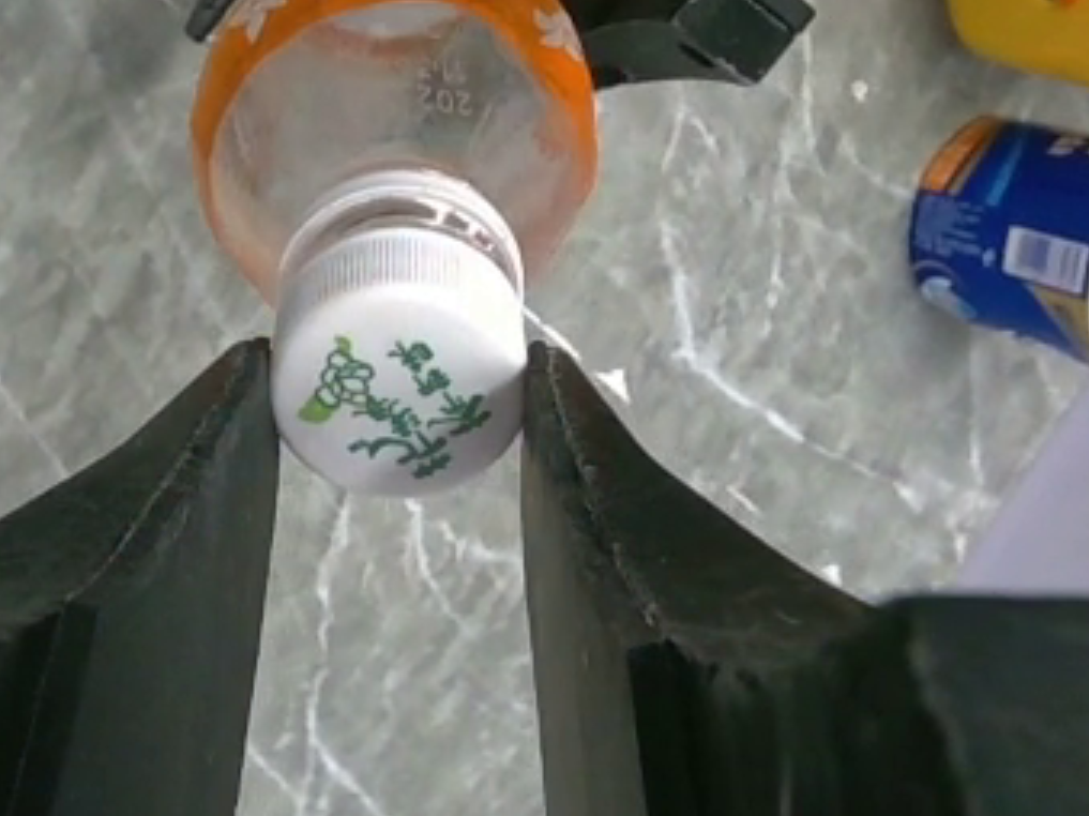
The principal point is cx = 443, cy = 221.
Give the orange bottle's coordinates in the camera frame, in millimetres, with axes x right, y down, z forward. [-6, -12, 171]
